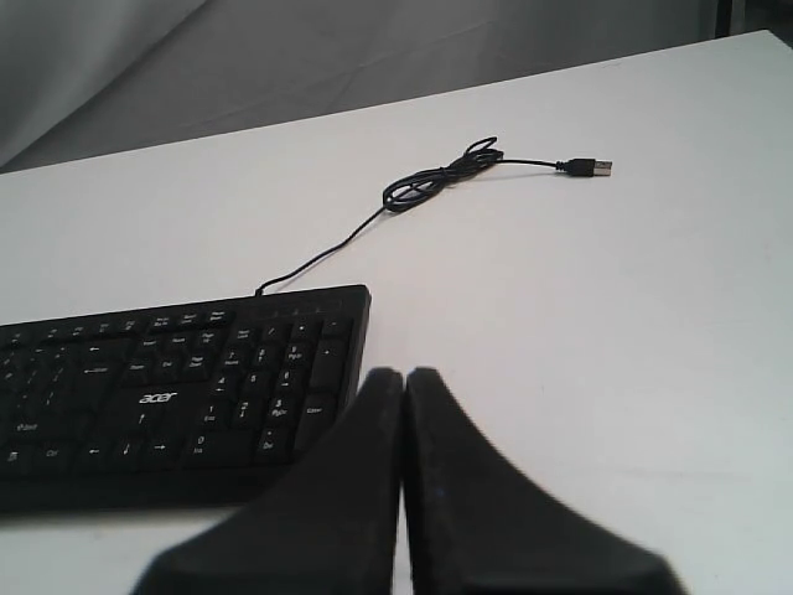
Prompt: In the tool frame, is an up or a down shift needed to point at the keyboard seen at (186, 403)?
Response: Down

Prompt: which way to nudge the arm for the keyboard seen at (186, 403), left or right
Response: Left

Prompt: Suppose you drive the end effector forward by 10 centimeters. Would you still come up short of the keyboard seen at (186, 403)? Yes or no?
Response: Yes

